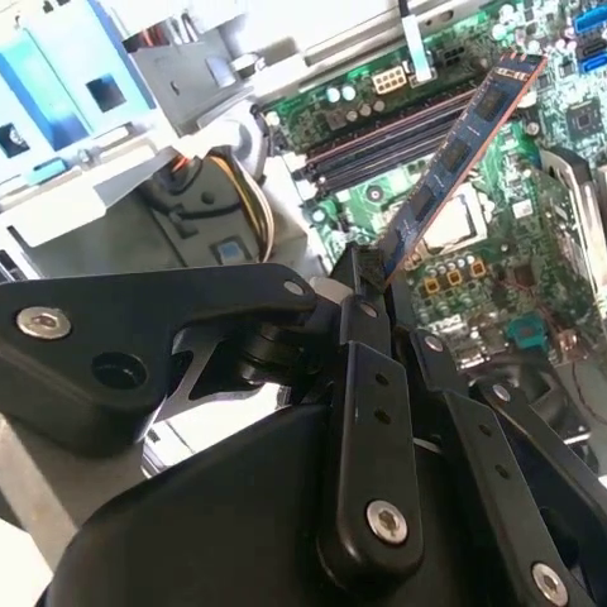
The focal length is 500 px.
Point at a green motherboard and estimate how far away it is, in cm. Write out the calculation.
Pixel: (555, 234)
Opposite edges: (444, 29), (583, 352)
Size in pixels = √((583 − 444)² + (352 − 29)²) = 352 px
Physical size ≈ 25.2 cm
Depth = focal length × physical size / size in pixels = 500 × 25.2 / 352 = 35.8 cm
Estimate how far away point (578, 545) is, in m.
0.09
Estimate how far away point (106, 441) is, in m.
0.07
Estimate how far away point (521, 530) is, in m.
0.07
